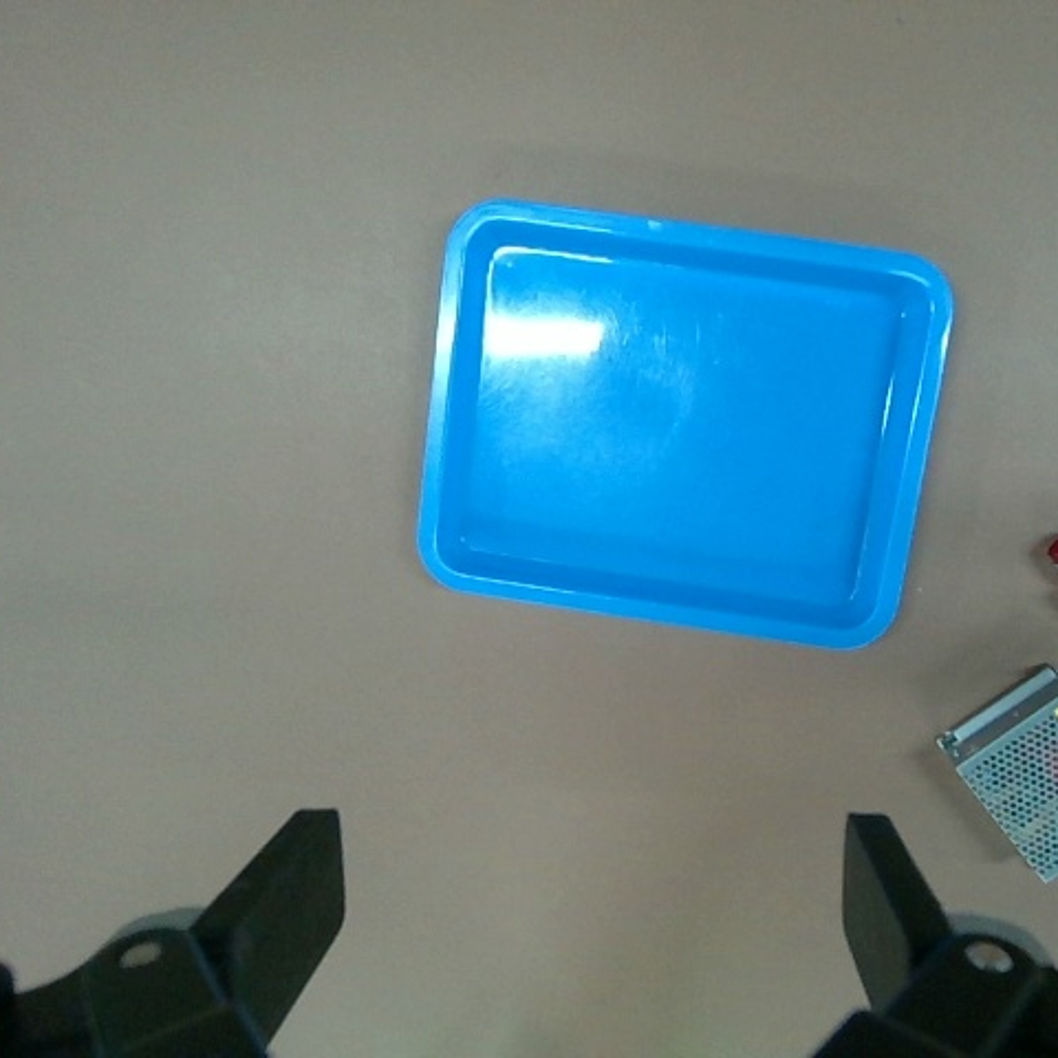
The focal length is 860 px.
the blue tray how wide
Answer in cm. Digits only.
33.2
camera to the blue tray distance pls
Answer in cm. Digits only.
59.8
